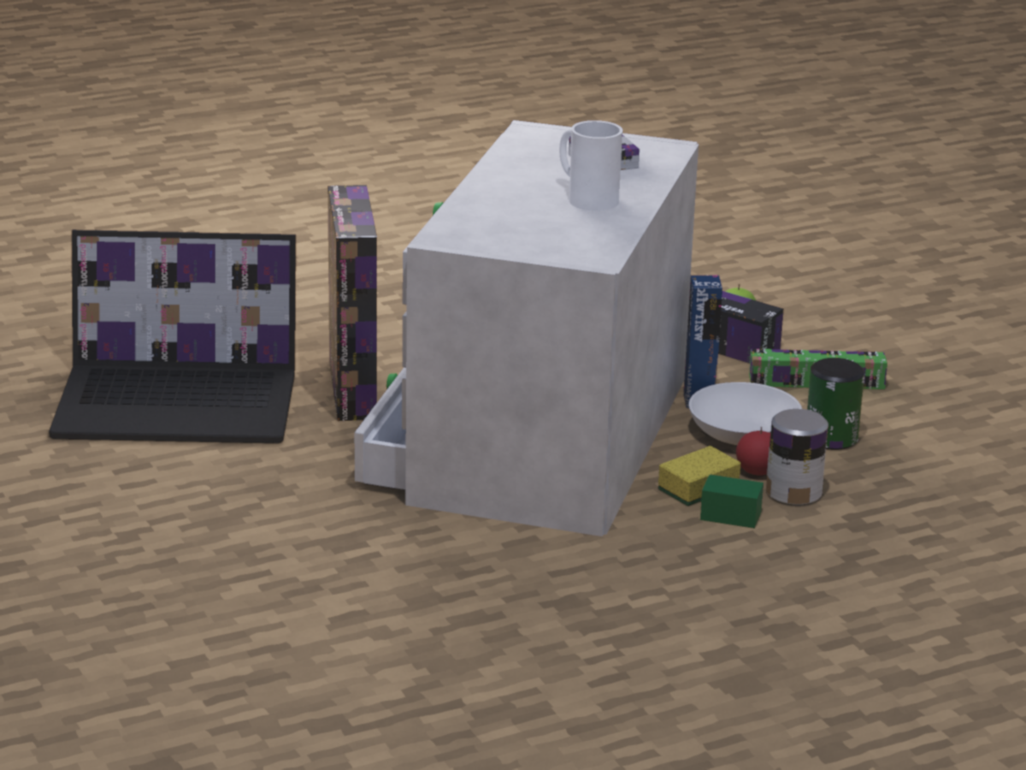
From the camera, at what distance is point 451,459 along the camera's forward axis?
123.06 inches

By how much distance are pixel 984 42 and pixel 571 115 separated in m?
1.01

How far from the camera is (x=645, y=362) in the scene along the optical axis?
3.22 m

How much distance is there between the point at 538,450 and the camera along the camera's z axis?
3085 millimetres

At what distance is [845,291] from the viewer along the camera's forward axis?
3841 mm

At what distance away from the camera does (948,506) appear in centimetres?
320.9

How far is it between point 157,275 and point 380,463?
0.52 meters

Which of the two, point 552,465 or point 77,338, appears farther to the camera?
point 77,338

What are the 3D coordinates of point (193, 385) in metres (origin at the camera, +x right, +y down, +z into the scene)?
(-0.454, 0.001, 3.450)

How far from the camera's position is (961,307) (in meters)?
3.79

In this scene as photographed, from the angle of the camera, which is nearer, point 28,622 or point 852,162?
point 28,622

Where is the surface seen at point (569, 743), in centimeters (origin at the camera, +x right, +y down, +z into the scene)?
(6.2, 39.7, 269.2)

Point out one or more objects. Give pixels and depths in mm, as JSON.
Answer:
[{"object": "can", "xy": [837, 399], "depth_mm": 3308}, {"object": "block", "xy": [731, 501], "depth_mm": 3133}]

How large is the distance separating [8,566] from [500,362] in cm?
66.2

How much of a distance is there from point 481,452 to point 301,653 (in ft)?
1.33

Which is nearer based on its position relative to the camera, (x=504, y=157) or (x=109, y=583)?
(x=109, y=583)

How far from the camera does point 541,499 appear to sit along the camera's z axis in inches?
122.59

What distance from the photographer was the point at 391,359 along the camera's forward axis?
357.3 centimetres
